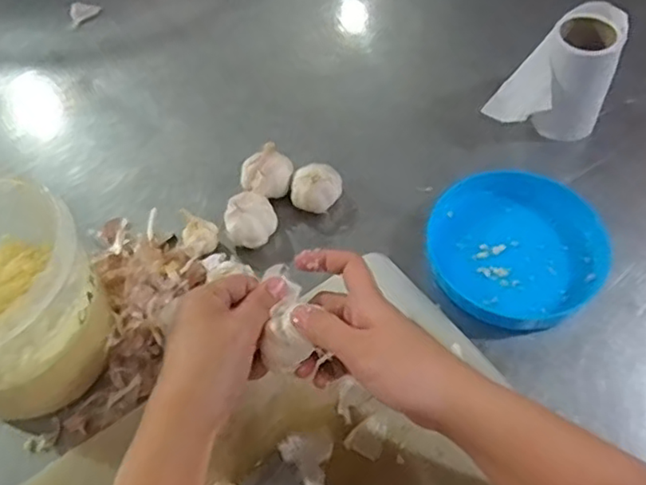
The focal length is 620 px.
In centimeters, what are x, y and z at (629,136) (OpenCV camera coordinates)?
(29.0, -10.0, 58.9)

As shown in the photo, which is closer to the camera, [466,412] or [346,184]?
[466,412]

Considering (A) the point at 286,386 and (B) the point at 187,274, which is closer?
(A) the point at 286,386

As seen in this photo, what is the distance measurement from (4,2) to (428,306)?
638mm

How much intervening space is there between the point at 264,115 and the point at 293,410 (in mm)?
328

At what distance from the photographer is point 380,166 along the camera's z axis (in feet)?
1.954

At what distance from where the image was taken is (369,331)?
1.188ft

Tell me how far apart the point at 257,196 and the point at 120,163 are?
0.564 feet

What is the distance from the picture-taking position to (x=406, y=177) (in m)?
0.583

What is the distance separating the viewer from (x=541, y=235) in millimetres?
529

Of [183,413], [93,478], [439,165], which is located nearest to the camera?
[183,413]

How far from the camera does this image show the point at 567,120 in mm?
579

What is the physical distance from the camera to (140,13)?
0.724 metres

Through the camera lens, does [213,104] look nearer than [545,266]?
No

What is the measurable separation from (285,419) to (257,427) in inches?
0.82

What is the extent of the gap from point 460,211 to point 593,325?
0.457 feet

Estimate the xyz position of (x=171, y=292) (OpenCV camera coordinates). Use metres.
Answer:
(-0.121, 0.040, 0.494)

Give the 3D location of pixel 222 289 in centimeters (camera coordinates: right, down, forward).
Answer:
(-6.5, 3.0, 40.0)

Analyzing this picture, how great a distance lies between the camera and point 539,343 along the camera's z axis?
47.5 centimetres

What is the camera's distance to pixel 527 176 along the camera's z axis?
1.760 ft

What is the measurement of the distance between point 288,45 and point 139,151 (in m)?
0.207

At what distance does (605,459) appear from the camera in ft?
1.113

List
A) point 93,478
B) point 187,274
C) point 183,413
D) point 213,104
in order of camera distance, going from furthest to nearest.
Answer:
point 213,104
point 187,274
point 93,478
point 183,413
